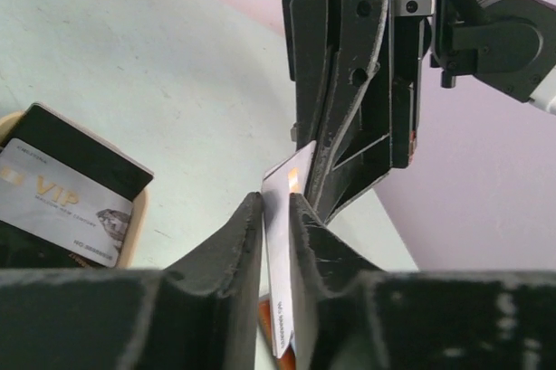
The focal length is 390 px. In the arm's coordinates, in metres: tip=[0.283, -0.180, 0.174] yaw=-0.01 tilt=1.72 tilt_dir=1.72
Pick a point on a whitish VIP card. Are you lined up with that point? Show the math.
Whitish VIP card: pixel (33, 193)
Where the gripper would land, going straight down: (273, 202)
Offset right in the picture ≈ -0.062 m
Offset up in the picture ≈ 0.057 m
Picture right, in the arm's axes = (cos(yaw), sin(yaw)) = (cos(-0.01), sin(-0.01)) = (1.000, -0.010)
Picture up, in the arm's axes = (-sin(yaw), cos(yaw)) = (0.010, 1.000)
Move = offset right · picture right + offset up · picture up = -0.062 · (1.000, -0.010) + 0.057 · (0.010, 1.000) = (-0.061, 0.058) m
Target = tip + move = (0.283, -0.180) + (-0.061, 0.058) = (0.222, -0.122) m
Distance to move = √((-0.061)² + 0.058²) = 0.084 m
Lined up (within 0.02 m)? 0.084 ≥ 0.02, so no
